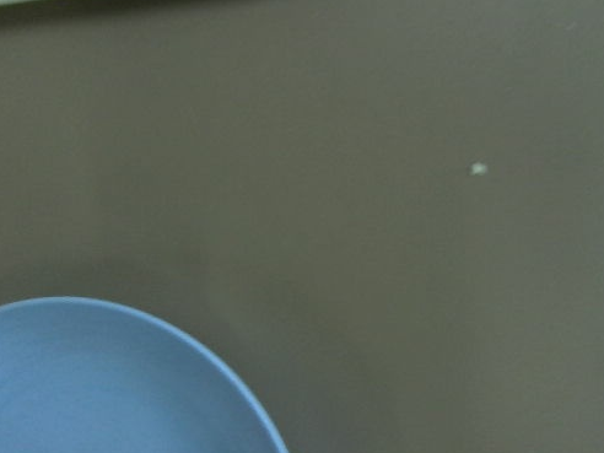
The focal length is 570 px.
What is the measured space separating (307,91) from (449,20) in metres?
0.07

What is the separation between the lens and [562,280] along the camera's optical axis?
238mm

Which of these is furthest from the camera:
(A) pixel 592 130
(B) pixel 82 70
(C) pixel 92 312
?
(B) pixel 82 70

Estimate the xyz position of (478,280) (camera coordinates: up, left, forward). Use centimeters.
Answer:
(-2.4, -7.7, 24.5)

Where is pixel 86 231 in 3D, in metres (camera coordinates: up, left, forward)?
(-0.002, 0.106, 0.285)

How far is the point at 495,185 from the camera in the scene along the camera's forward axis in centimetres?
24.4

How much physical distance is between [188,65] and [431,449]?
20.9 centimetres

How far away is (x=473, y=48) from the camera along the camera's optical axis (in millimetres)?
246

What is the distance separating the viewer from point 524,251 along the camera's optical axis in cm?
24.1

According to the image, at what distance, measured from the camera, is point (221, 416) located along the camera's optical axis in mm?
260

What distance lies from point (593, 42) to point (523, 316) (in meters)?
0.12

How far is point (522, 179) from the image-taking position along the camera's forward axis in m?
0.24

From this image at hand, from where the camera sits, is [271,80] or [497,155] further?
[271,80]

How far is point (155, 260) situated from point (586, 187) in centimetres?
19.9

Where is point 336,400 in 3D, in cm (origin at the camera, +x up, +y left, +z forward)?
(-7.8, -1.6, 25.8)

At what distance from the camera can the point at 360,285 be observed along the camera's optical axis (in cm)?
25.7

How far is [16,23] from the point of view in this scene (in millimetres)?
295

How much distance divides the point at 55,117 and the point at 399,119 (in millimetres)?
172

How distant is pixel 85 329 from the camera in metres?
0.27

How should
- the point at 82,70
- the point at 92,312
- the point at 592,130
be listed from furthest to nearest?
the point at 82,70 → the point at 92,312 → the point at 592,130

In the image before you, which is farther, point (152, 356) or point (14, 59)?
point (14, 59)

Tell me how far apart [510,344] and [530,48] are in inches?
5.08

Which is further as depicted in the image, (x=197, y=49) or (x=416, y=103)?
(x=197, y=49)
